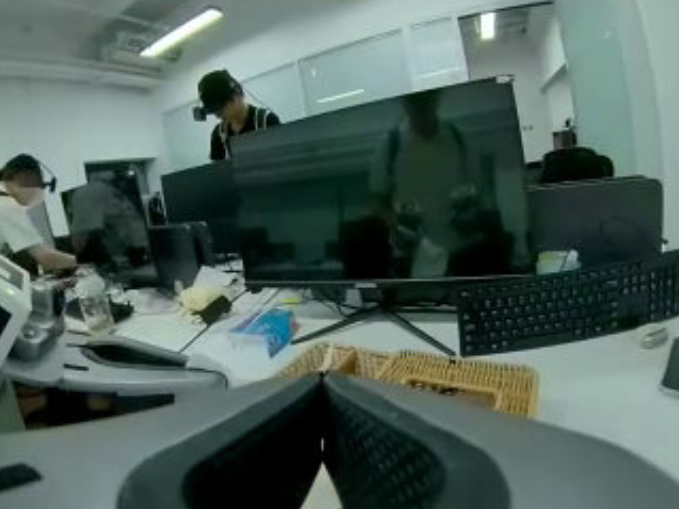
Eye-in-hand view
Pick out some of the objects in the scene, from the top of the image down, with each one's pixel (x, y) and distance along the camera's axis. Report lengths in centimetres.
1. black office chair: [573, 165], 139.6 cm
2. black computer monitor: [426, 186], 57.1 cm
3. black computer monitor: [201, 194], 128.2 cm
4. black computer monitor: [605, 222], 50.2 cm
5. black computer monitor: [105, 228], 104.6 cm
6. black computer monitor: [175, 248], 105.1 cm
7. glass jar: [92, 288], 77.0 cm
8. wicker basket: [322, 356], 46.8 cm
9. wicker basket: [503, 388], 29.0 cm

